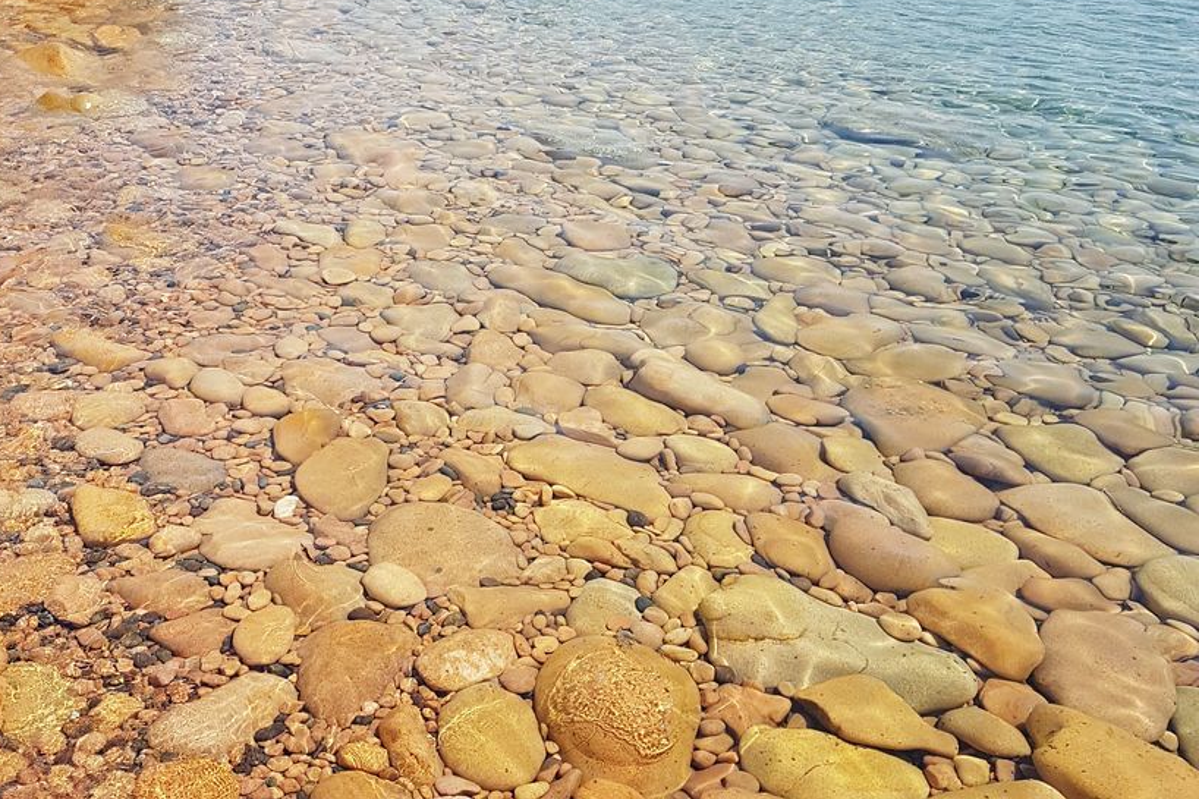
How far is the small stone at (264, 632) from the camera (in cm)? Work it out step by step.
Edge pixels: (231, 634), (296, 634)
Actual span ~ 22.2 cm
Span in pixels = 296 - 231 = 65 px
Focal length ~ 1130 px
Depth = focal length * actual span / span in pixels = 1130 * 22.2 / 65 = 385.9 cm
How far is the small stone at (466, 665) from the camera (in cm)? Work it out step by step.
Edge pixels: (416, 673), (513, 640)
Actual span ~ 34.5 cm
Span in pixels = sqrt((513 - 416)**2 + (673 - 640)**2) = 102 px
Depth = focal length * actual span / span in pixels = 1130 * 34.5 / 102 = 382.2 cm
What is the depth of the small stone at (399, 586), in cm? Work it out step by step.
Edge pixels: (363, 574), (426, 599)
Actual span ~ 24.6 cm
Span in pixels = sqrt((426 - 363)**2 + (599 - 574)**2) = 68 px
Depth = focal length * actual span / span in pixels = 1130 * 24.6 / 68 = 408.8 cm
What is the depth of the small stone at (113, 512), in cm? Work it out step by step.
Edge pixels: (71, 515), (154, 515)
Actual span ~ 31.8 cm
Span in pixels = 154 - 71 = 83 px
Depth = focal length * actual span / span in pixels = 1130 * 31.8 / 83 = 432.9 cm
